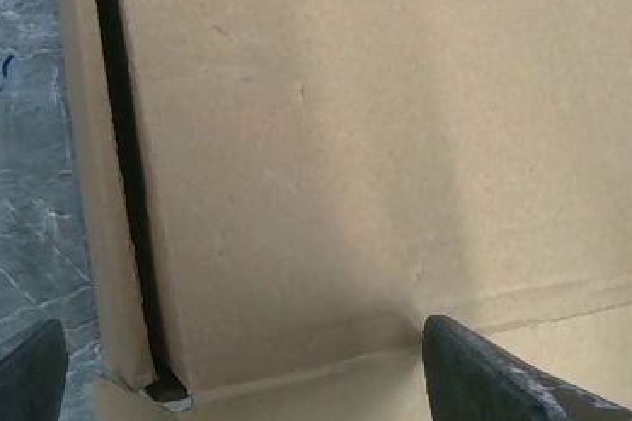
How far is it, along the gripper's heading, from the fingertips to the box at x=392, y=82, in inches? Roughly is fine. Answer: 2
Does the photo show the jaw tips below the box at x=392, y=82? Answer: yes
